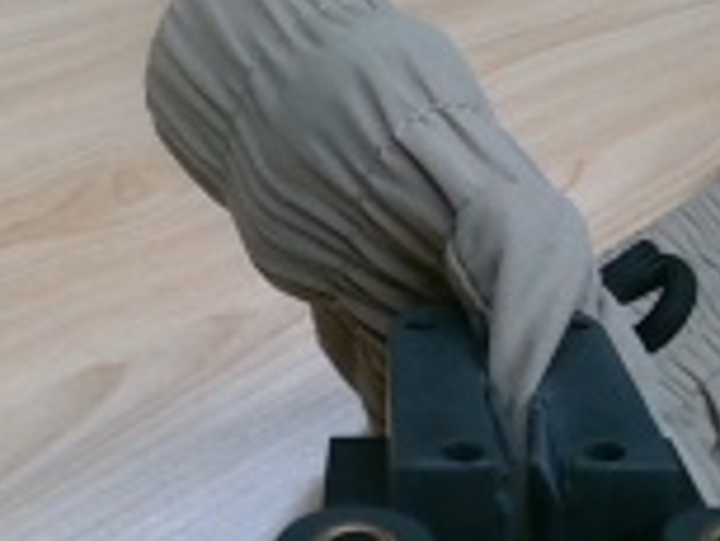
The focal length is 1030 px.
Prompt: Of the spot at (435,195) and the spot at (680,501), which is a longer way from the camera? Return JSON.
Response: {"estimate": "spot at (435,195)"}

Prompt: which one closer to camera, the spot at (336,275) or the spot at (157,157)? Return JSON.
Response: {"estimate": "spot at (336,275)"}

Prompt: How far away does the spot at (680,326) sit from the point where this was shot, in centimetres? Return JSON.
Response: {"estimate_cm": 30.2}

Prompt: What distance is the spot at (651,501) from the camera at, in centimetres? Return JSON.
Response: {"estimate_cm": 7.8}

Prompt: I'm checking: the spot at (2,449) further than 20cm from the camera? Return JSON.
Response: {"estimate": true}

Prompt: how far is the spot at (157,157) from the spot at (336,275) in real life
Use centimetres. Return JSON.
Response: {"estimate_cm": 19.9}

